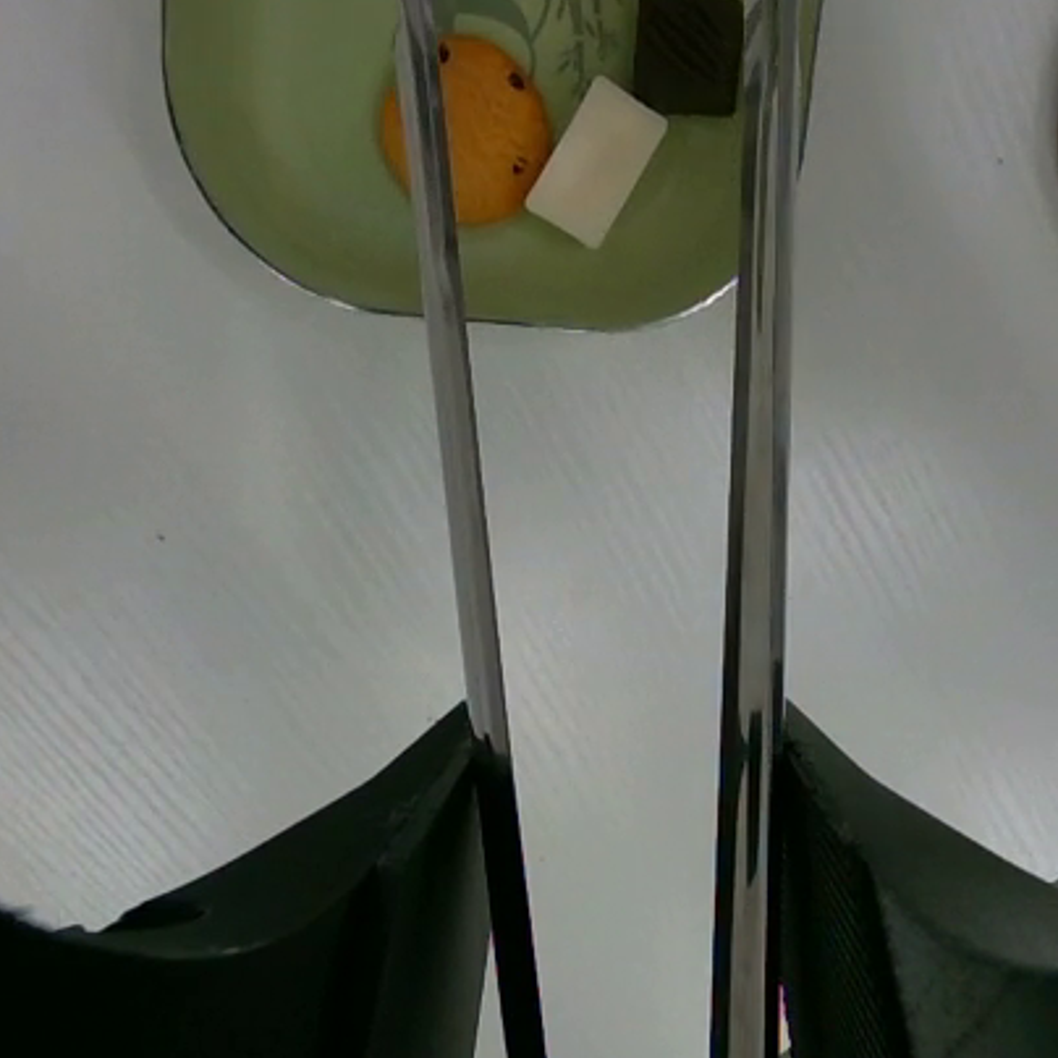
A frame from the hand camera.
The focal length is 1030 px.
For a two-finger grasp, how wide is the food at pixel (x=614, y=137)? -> 2.0cm
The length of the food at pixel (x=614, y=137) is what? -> 3.5cm
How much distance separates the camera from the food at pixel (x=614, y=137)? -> 24.9cm
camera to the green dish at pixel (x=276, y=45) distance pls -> 23.9cm
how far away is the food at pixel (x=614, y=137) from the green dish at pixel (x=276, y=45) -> 8.2cm
